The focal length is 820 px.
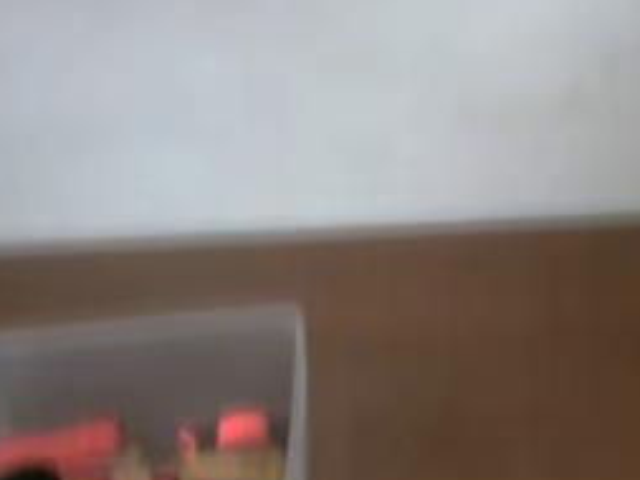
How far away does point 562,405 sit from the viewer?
644 millimetres

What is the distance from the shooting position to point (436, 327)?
73.7 centimetres

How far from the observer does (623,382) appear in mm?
652

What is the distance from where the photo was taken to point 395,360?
715 millimetres

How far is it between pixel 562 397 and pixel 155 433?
1.079ft

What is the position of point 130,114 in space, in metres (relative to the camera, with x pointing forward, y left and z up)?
(0.813, 0.176, 0.120)

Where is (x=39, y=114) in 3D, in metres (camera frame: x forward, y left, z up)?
(0.827, 0.263, 0.121)

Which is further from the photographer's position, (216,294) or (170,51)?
(216,294)

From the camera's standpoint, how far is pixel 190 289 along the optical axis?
32.81 inches

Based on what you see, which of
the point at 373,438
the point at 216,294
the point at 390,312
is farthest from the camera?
the point at 216,294

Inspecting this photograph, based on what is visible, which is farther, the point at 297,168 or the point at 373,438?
the point at 297,168

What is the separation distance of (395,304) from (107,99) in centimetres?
33.3

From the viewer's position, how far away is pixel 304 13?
0.726 metres

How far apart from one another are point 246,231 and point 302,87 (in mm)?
184

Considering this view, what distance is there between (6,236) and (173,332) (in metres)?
0.360

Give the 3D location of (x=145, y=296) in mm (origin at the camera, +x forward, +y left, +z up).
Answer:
(833, 164, -54)

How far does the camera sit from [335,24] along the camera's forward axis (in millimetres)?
727

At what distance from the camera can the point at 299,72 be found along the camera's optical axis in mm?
761

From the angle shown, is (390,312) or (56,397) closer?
(56,397)

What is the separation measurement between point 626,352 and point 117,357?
41.2cm

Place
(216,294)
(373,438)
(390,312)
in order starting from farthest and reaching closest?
1. (216,294)
2. (390,312)
3. (373,438)

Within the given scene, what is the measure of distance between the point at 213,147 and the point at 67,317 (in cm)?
21.1

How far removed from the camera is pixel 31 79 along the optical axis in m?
0.804
